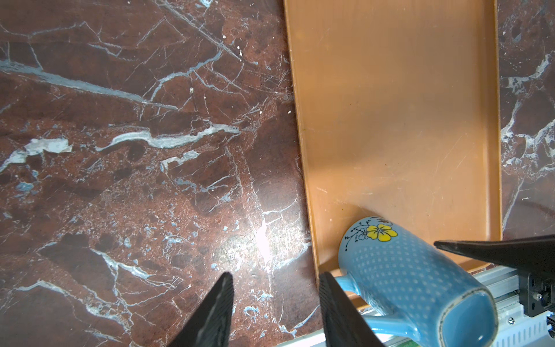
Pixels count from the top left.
Q1. In this picture, how far from the camera is the bare table @ (120, 150)?
A: 29.7 cm
B: 17.8 cm
A1. B: 17.8 cm

Q2. Compute the depth of the spot at pixel (90, 221) in camera coordinates.
A: 11.4 cm
B: 27.3 cm
C: 17.6 cm
D: 7.3 cm
A2. C: 17.6 cm

Q3. From the camera, how far is the spot at pixel (198, 167)?
A: 9.9 cm
B: 19.2 cm
A3. B: 19.2 cm

Q4. Give me the range from the camera to the spot at pixel (157, 119).
A: 4.1 cm
B: 18.2 cm
C: 11.1 cm
D: 6.7 cm
A4. B: 18.2 cm

Q5. Tell me if the spot at pixel (210, 135) is beyond 43 cm from the camera.
A: No
B: Yes
A5. A: No

